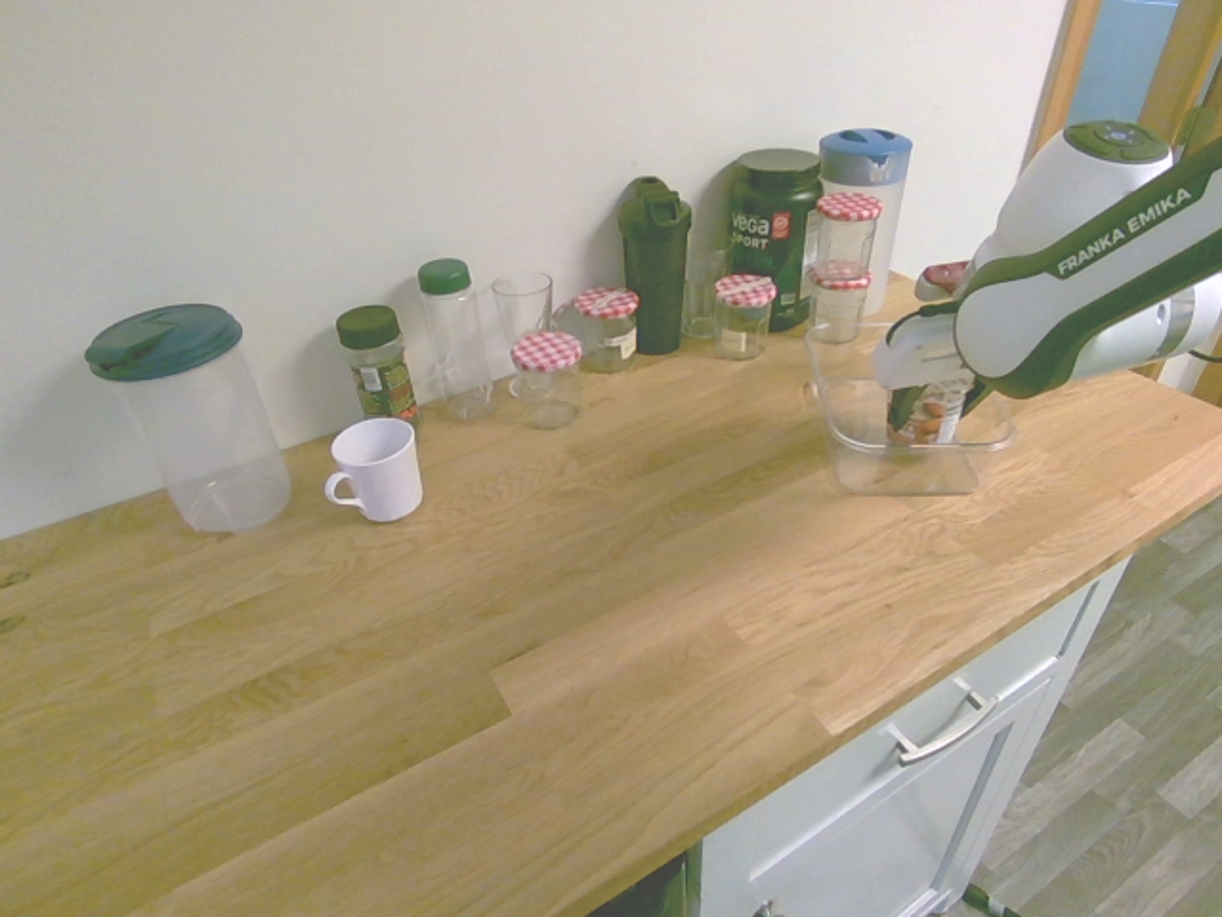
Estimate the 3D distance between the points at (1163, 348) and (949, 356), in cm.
18.5
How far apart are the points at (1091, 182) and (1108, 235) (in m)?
0.117
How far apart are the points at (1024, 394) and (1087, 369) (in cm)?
4.0
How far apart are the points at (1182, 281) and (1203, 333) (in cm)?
14.5
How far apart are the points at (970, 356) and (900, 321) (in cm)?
12.4
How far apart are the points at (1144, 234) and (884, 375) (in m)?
0.286
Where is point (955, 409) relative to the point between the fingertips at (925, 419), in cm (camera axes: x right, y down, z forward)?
3.2, -1.0, -0.4
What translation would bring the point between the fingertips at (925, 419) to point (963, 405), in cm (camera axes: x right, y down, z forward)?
3.3, -1.3, -1.8
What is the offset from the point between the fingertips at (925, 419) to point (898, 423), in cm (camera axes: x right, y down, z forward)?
-3.8, 0.5, -2.4
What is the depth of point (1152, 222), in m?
0.409
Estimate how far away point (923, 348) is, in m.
0.664
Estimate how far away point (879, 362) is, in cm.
69.8
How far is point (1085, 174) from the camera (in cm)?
51.9
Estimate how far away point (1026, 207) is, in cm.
56.4
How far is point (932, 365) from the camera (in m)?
0.692
